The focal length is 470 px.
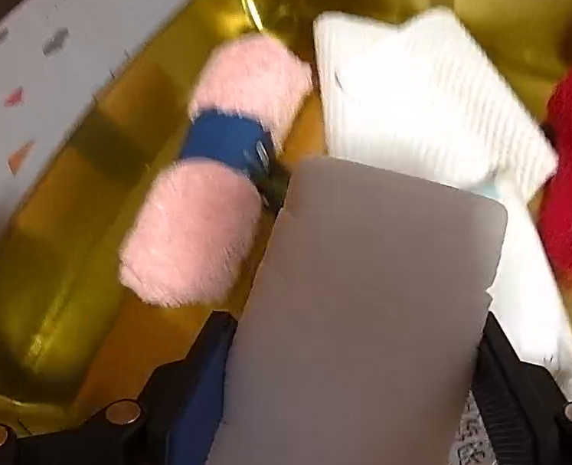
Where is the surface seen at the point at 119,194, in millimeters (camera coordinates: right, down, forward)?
(-87, -18, 234)

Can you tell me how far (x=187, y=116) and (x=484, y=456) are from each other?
0.223 m

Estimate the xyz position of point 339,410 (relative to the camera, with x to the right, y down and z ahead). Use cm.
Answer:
(1.1, 4.1, 10.2)

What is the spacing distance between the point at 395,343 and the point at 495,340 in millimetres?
24

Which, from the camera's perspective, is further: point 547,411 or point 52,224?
point 52,224

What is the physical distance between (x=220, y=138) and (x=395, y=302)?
0.364ft

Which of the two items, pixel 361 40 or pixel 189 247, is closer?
pixel 189 247

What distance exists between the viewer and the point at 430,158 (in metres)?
0.178

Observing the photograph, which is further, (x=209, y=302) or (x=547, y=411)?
(x=209, y=302)

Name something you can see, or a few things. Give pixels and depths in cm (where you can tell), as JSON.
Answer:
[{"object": "white folded cloth", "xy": [423, 109], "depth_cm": 18.4}, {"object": "gold tray", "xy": [53, 271], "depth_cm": 20.9}, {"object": "blue band", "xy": [226, 141]}]

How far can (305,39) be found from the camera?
0.257 metres

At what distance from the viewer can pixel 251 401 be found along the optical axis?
0.350 ft

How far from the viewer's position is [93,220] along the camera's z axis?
0.733 ft

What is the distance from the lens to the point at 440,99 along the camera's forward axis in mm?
183

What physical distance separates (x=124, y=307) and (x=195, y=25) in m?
0.152

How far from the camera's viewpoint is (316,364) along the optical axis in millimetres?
105

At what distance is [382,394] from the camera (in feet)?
0.331

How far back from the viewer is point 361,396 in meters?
0.102
